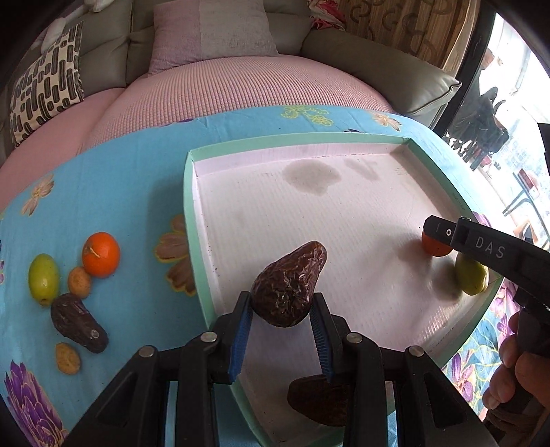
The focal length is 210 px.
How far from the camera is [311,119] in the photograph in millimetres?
264

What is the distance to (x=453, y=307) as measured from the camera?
144mm

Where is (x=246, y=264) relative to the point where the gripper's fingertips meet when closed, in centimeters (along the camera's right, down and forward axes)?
(-2.2, -1.9, 1.4)

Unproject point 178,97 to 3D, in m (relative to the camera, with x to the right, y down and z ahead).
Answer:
(-0.181, -0.262, 0.281)

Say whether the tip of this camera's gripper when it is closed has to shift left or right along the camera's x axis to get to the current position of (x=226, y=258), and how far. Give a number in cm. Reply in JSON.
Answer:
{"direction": "left", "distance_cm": 3.6}

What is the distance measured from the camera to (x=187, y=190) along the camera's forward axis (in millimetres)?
137

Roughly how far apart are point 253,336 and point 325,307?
0.167 feet

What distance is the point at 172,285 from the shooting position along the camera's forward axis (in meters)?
0.132

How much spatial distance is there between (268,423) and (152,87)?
57.8 cm

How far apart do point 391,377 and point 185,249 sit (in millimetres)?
151

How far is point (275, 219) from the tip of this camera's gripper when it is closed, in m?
0.064

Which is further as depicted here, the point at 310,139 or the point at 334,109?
the point at 334,109

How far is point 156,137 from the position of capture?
0.695 ft

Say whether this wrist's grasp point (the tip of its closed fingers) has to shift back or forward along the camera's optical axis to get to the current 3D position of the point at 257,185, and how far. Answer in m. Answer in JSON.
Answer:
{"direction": "forward", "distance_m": 0.052}

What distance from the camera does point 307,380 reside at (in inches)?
3.78

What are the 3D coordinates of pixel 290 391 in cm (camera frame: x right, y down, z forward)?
(0.7, 8.1, 9.3)

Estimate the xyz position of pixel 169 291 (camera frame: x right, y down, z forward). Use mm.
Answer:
(-76, 34, 130)

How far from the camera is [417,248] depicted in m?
0.170

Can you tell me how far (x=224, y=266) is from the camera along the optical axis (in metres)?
0.141

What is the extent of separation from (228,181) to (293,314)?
0.131 m

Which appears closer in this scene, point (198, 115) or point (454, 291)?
point (454, 291)

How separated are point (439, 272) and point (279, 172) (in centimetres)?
18.6

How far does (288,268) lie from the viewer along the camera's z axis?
11.0 centimetres

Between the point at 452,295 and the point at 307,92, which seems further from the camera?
the point at 307,92

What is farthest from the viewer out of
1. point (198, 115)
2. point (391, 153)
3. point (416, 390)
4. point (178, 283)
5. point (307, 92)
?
point (307, 92)

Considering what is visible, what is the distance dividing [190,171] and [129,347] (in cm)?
14.1

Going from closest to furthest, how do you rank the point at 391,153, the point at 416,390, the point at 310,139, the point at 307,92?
the point at 416,390
the point at 310,139
the point at 391,153
the point at 307,92
